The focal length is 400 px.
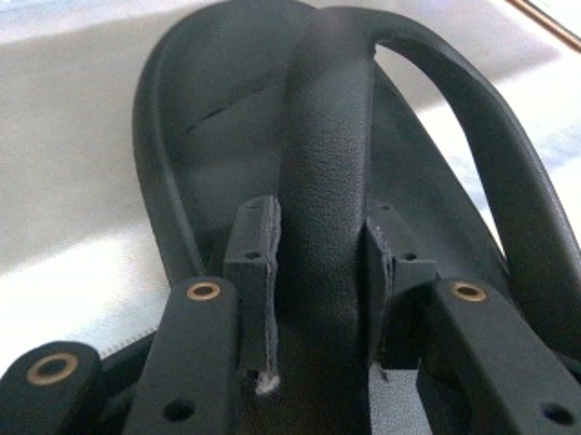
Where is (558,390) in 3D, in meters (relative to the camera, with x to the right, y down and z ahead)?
(0.035, 0.022, 0.052)

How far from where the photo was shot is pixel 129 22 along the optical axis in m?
0.239

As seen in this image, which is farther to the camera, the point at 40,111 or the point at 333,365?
the point at 40,111

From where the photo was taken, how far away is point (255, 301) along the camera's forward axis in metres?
0.077

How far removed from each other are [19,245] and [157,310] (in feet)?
0.210

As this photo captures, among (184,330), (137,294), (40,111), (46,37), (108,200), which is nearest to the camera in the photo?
(184,330)

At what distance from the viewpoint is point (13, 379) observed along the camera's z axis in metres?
0.053

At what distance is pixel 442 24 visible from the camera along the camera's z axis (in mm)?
277

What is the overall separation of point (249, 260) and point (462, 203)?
144 mm

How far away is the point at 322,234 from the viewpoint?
0.092 meters

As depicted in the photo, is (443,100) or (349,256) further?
(443,100)

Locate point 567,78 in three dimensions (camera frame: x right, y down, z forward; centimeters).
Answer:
(17.9, -9.0, 26.0)

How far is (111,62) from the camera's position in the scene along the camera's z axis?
21.8 cm

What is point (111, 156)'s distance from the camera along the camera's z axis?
183 mm

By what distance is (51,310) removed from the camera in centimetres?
14.2

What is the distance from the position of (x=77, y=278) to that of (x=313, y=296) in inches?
4.22
